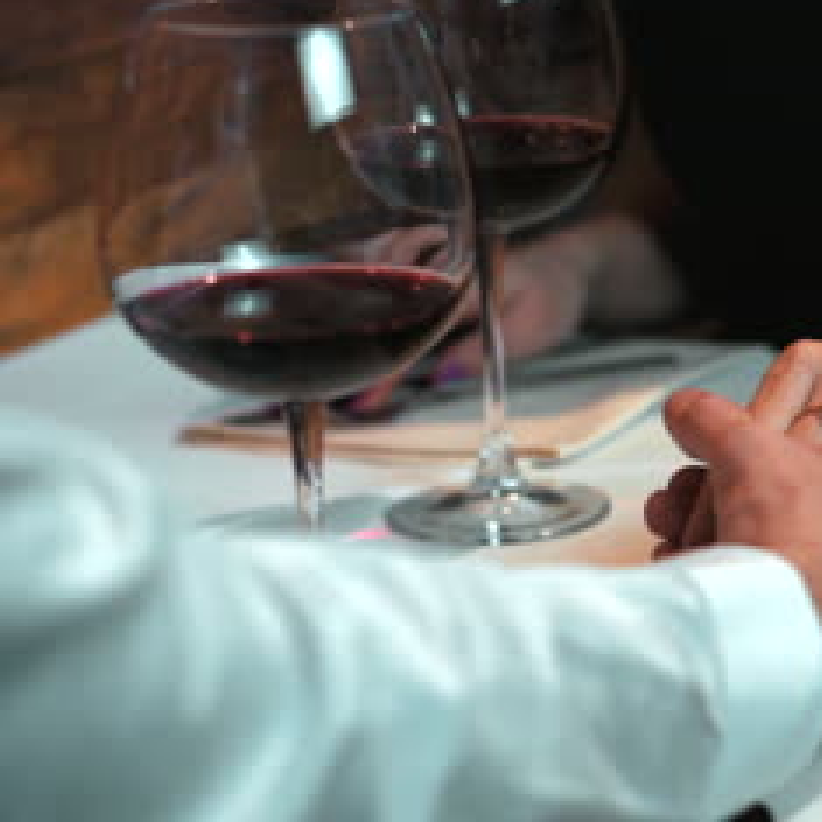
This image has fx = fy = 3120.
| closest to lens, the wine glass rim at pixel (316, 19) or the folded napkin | the wine glass rim |
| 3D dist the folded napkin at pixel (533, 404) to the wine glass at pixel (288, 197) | 34 cm |
